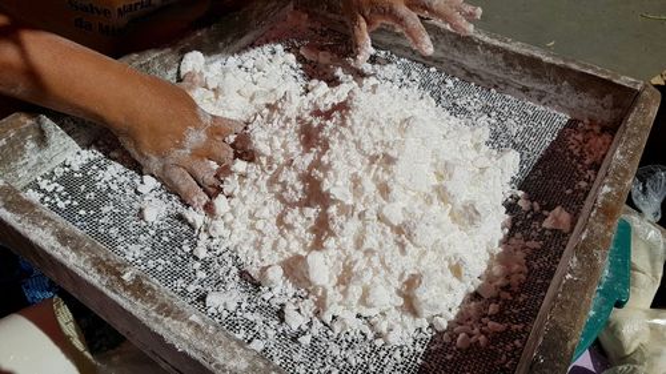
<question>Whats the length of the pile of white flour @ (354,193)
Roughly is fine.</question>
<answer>38 cm</answer>
